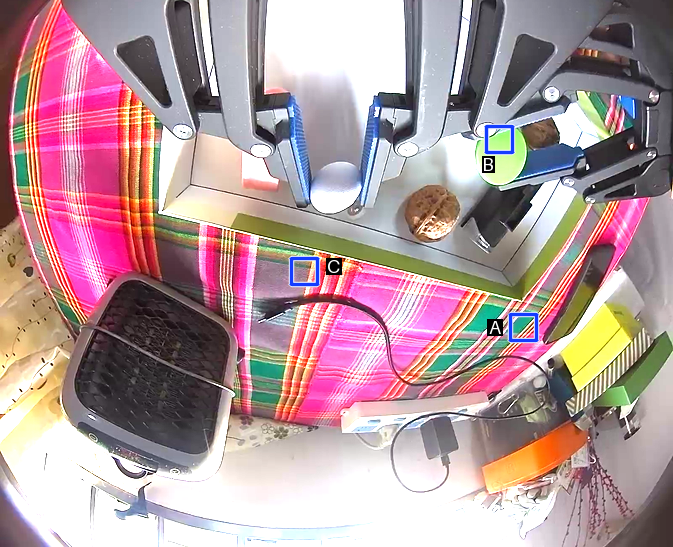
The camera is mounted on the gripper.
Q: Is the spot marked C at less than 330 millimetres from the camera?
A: Yep
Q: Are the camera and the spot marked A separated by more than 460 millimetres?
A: Nope
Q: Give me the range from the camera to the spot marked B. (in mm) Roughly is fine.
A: 94 millimetres
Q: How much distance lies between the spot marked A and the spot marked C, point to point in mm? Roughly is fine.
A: 271 millimetres
